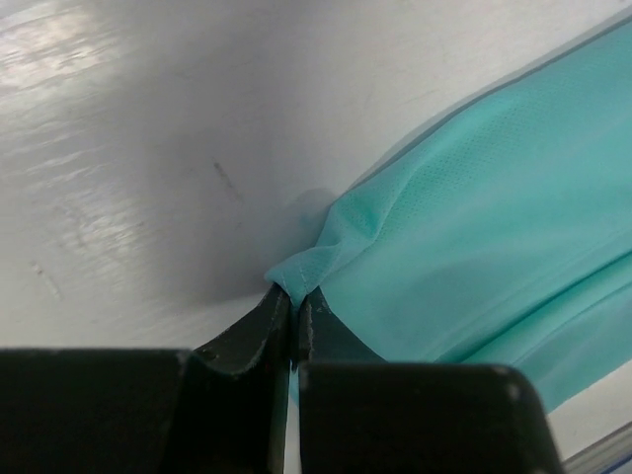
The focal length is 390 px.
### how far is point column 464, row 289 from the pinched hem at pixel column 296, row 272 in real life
9.5 centimeters

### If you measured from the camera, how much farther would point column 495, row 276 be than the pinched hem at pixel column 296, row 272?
5.0 centimeters

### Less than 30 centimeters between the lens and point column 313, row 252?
Yep

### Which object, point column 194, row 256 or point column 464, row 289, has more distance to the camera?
Point column 464, row 289

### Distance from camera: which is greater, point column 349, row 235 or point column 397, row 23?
Point column 349, row 235

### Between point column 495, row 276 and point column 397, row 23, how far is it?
12.7 centimeters

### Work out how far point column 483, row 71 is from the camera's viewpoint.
13.8 centimeters

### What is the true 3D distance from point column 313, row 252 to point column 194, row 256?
4.2 centimeters

